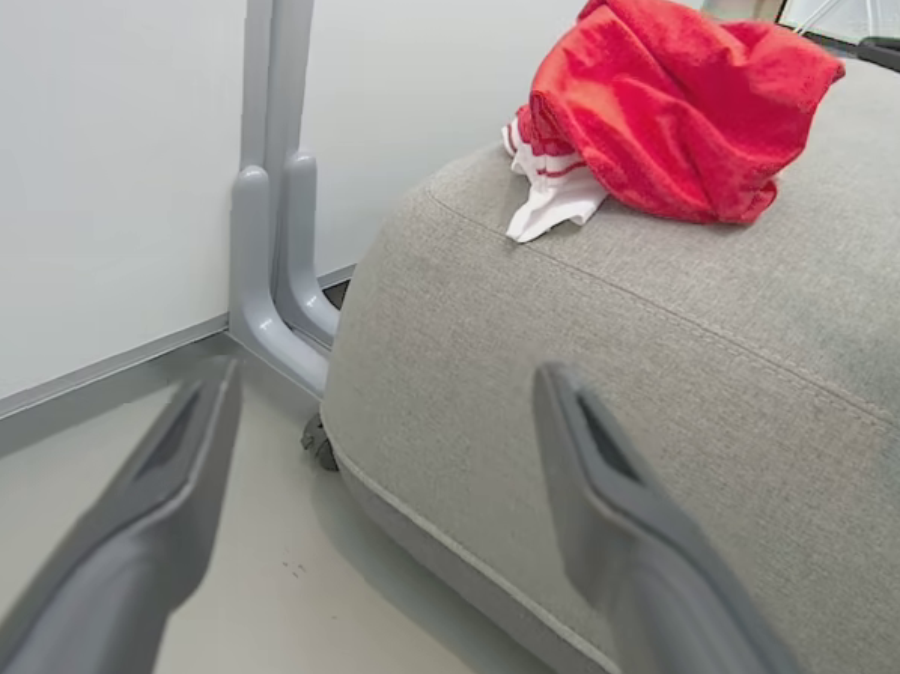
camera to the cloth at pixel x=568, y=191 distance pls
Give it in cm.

roughly 43.2 cm

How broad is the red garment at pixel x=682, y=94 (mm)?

roughly 144 mm

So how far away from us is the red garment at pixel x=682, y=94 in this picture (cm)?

roughly 42.7 cm

